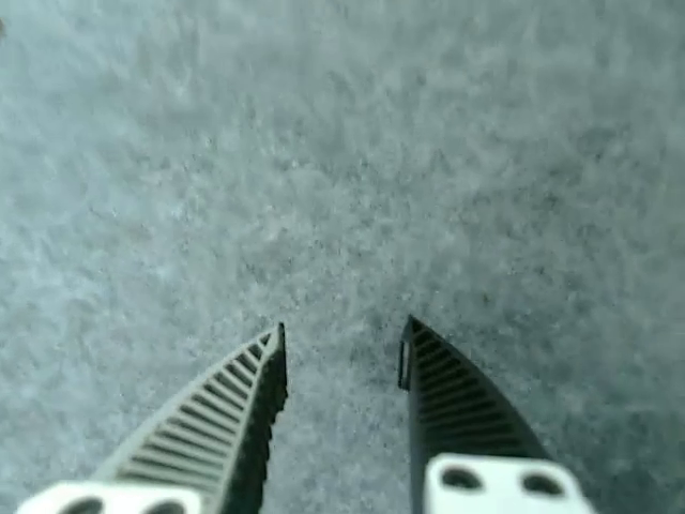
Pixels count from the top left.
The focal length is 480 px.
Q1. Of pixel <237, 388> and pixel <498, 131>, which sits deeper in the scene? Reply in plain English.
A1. From the camera's viewpoint, the farther of pixel <237, 388> and pixel <498, 131> is pixel <498, 131>.

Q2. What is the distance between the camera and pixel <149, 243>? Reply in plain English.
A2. The photo places pixel <149, 243> at a depth of 19.4 centimeters.

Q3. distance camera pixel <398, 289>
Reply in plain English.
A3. Along the camera's viewing axis, pixel <398, 289> is 18.8 centimeters out.

